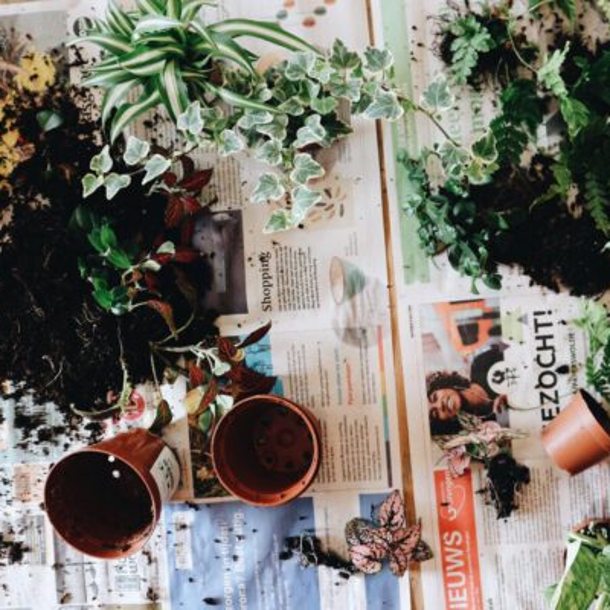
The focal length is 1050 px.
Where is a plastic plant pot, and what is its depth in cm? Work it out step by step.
Position in the image: (112, 493)
Endpoints: (58, 534), (170, 449)
Apparent span = sqrt((170 - 58)^2 + (534 - 449)^2) = 141 px
Real span ≈ 12.3 cm
Depth = focal length * real span / apparent span = 1050 * 12.3 / 141 = 91.6 cm
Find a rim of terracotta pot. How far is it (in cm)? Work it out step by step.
Position in the image: (142, 478)
Endpoints: (96, 557), (119, 433)
Apparent span = sqrt((119 - 96)^2 + (557 - 433)^2) = 126 px
Real span ≈ 10.8 cm
Depth = focal length * real span / apparent span = 1050 * 10.8 / 126 = 90.0 cm
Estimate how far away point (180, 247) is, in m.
0.936
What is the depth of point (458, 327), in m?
0.948
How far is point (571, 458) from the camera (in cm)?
89.8
